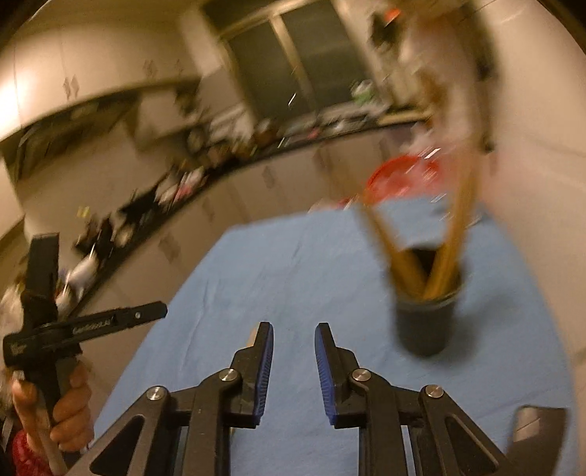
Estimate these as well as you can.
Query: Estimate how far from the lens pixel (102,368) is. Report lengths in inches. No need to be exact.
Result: It's roughly 27 in from the lens.
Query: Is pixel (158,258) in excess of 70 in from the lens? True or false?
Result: False
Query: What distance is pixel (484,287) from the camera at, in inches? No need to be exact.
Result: The depth is 10 in.
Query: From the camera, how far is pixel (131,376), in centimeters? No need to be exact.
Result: Approximately 32 cm.
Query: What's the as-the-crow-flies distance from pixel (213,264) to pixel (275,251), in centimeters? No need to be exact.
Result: Estimated: 17 cm.
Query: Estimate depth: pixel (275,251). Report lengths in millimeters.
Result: I'd say 529 mm.
